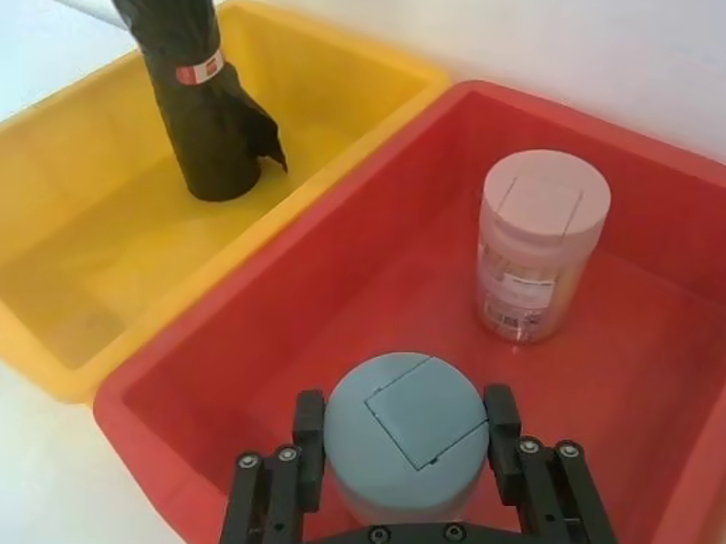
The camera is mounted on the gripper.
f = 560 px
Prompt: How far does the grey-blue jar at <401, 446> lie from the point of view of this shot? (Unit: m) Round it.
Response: 0.16 m

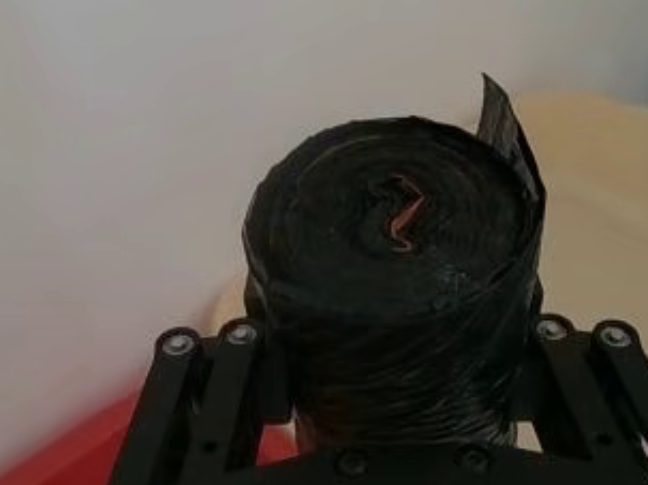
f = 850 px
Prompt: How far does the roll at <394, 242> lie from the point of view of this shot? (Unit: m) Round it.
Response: 0.15 m

